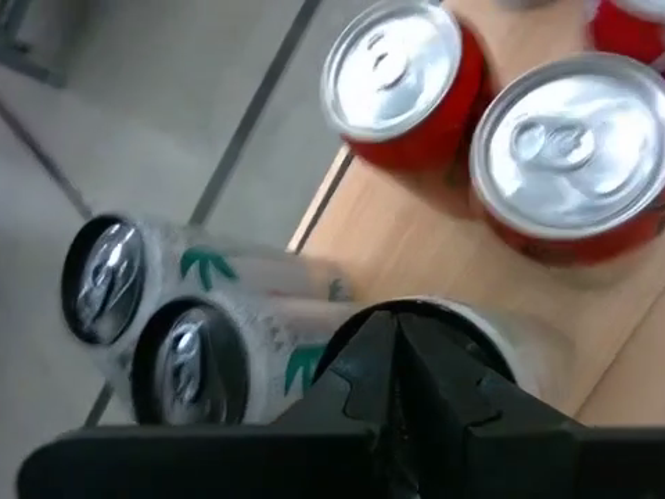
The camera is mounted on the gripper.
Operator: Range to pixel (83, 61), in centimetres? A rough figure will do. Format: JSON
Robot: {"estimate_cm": 228}
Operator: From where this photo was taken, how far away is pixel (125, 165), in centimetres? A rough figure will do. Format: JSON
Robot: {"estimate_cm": 198}
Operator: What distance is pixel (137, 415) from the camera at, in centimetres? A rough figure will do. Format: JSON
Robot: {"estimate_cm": 15}
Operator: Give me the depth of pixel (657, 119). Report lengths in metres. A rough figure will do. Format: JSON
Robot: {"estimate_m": 0.11}
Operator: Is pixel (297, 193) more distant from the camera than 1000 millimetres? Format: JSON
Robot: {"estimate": true}
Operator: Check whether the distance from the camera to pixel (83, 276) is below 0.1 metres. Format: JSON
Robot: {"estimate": false}
